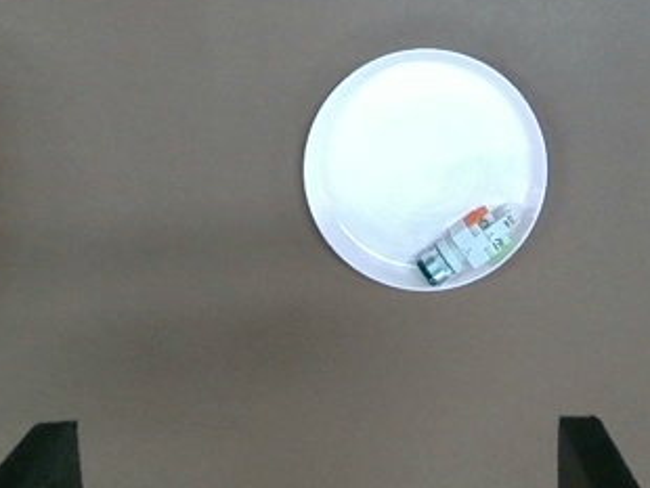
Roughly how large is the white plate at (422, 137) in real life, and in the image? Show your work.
Actual span ≈ 18.4 cm
Opposite edges: (305, 170), (546, 170)
Span in the image = 546 − 305 = 241 px
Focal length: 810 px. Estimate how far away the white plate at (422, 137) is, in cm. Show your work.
Depth = focal length × actual span ÷ span in the image = 810 × 18.4 ÷ 241 = 61.8 cm
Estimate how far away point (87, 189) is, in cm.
64.1
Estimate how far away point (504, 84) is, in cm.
61.4
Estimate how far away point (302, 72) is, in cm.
63.2
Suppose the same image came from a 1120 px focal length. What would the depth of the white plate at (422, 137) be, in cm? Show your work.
Depth = focal length × actual span ÷ span in the image = 1120 × 18.4 ÷ 241 = 85.5 cm
